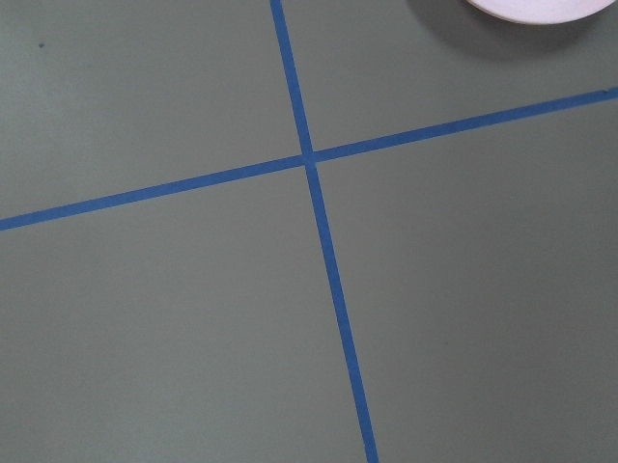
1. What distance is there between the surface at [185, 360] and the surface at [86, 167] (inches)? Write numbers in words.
Eight inches
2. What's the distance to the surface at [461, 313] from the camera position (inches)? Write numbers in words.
Sixteen inches
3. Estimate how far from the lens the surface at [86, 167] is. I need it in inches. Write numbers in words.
Sixteen inches
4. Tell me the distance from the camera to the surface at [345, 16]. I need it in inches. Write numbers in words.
Sixteen inches
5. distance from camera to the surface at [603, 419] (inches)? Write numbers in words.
Fifteen inches
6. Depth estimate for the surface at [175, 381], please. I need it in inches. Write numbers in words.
Sixteen inches
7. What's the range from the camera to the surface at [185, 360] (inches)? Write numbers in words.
Sixteen inches
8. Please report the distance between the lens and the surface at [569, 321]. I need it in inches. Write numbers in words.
Sixteen inches
